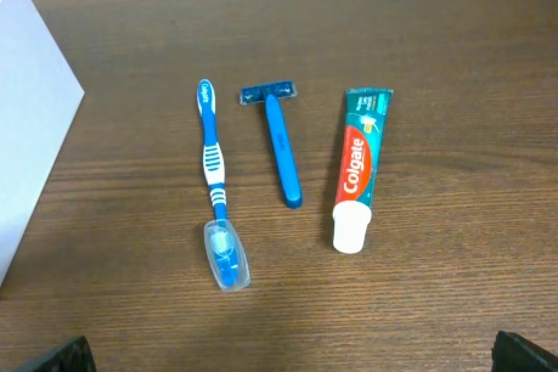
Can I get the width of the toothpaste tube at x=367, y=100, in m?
0.021 m

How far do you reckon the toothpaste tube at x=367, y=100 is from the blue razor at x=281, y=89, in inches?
2.6 in

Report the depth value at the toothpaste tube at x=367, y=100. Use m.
0.283 m

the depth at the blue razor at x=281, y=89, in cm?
30.3 cm

